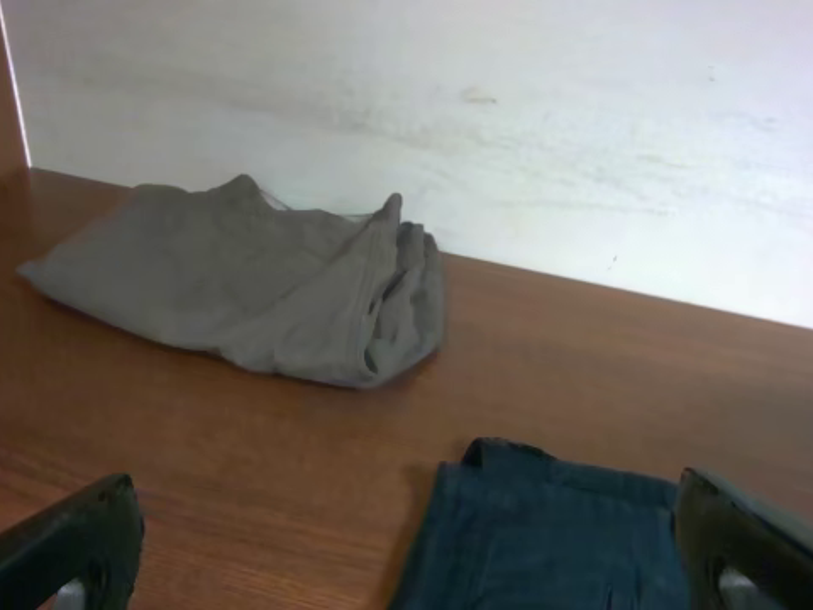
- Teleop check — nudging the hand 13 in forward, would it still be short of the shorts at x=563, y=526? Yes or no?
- no
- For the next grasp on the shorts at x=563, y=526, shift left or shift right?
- right
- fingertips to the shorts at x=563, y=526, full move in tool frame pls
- 3.3 in to the right; 6.7 in down; 5.8 in forward
